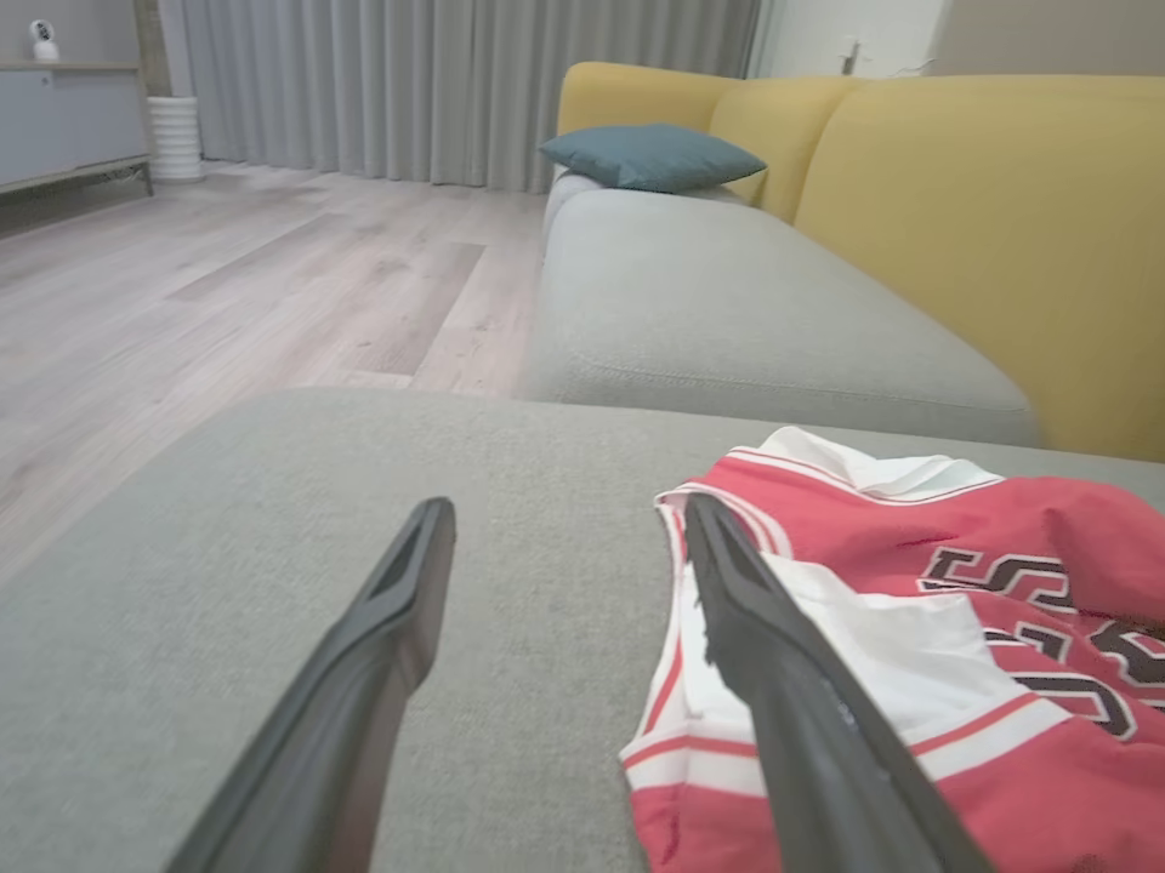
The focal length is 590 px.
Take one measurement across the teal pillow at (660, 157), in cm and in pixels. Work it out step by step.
Actual size ≈ 64.2 cm
Edge pixels: (542, 145), (764, 168)
Size in pixels = √((764 − 542)² + (168 − 145)²) = 223 px
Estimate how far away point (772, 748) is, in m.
0.071
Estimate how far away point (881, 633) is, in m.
0.230
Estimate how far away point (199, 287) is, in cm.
159.3
